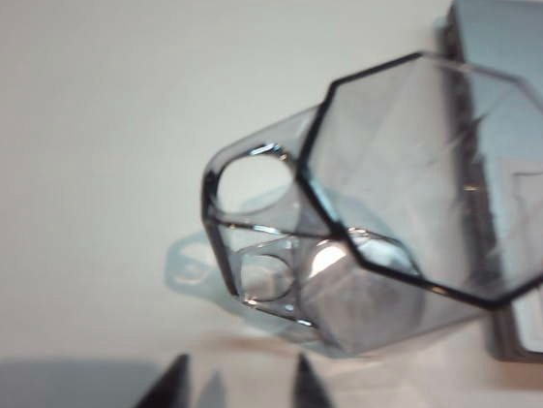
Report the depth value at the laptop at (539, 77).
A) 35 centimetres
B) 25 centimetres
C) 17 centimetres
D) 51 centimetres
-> B
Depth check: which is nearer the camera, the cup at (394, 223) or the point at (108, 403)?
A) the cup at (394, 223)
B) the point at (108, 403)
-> B
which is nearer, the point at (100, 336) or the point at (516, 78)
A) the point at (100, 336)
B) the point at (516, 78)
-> A
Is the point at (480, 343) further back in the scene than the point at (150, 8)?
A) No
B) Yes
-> A
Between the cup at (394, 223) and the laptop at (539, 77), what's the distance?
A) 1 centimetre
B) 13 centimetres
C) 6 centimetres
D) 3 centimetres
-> B
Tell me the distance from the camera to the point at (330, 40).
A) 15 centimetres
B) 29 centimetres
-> B
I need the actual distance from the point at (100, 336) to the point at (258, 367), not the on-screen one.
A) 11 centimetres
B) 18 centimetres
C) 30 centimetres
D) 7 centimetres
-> D
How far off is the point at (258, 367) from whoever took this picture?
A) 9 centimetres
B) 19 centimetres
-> B
